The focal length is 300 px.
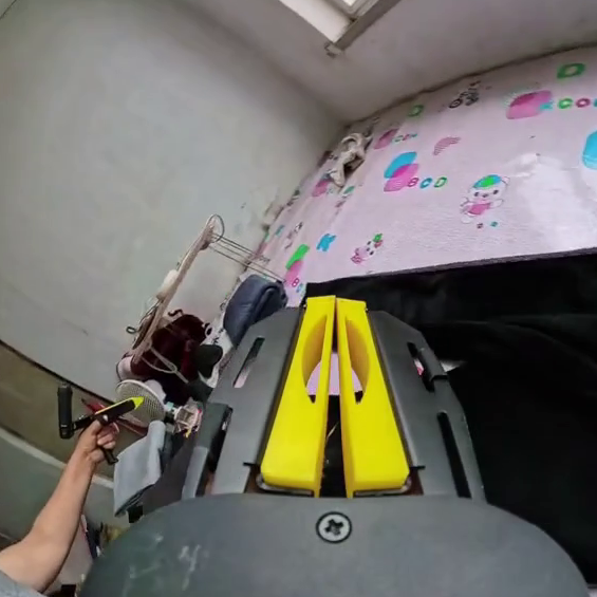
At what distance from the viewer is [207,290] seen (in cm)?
241.8

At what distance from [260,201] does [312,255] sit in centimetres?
111.5

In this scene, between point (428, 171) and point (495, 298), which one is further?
point (428, 171)

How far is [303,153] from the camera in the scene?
2417 millimetres

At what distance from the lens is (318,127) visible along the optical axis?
2.389 meters

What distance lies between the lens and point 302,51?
1.876m

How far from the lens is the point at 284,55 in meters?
2.035

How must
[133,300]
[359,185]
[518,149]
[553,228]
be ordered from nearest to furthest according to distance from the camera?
[553,228], [518,149], [359,185], [133,300]

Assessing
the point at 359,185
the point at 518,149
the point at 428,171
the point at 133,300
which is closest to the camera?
the point at 518,149

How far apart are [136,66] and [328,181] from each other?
1866 mm

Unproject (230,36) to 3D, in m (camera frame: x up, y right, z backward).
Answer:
(2.264, -0.661, -1.976)

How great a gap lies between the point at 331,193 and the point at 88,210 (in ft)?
5.916

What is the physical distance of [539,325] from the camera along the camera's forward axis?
42.4 centimetres

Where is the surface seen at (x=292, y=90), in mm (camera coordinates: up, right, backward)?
(1820, -98, -2250)

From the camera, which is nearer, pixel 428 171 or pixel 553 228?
pixel 553 228

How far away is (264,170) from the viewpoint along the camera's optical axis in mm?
2360

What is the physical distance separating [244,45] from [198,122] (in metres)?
0.854

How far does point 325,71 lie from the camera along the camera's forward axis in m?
1.956

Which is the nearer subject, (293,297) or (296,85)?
(293,297)

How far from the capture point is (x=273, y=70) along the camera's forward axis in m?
2.158

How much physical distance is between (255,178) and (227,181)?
0.232 m

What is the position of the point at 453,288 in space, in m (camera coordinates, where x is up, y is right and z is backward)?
(0.024, 0.395, -0.692)

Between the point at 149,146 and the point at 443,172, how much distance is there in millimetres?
2086
